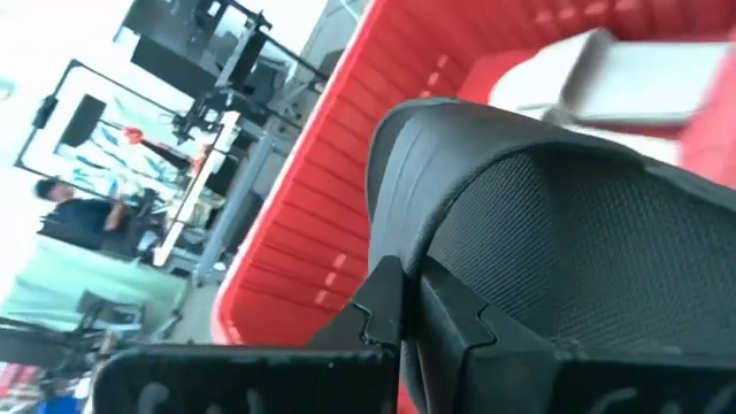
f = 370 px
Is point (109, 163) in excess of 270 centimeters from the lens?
yes
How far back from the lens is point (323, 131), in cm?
roughly 51.1 centimeters
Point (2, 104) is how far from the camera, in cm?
roughly 297.8 centimeters
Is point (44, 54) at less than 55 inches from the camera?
no
